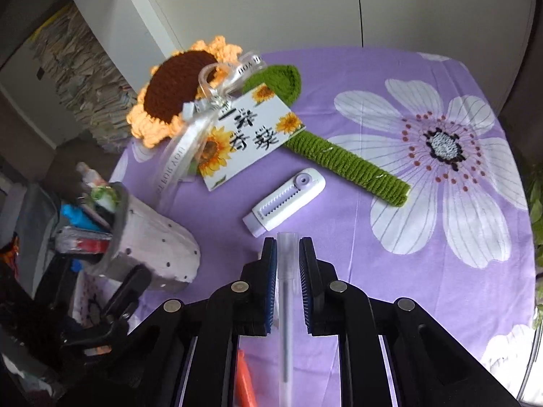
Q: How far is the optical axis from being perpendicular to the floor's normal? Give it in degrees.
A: 61
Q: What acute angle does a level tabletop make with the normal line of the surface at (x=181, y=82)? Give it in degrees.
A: 48
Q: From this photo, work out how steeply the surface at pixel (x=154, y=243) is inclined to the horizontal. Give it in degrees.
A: 89
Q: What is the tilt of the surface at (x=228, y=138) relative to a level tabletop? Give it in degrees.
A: 6
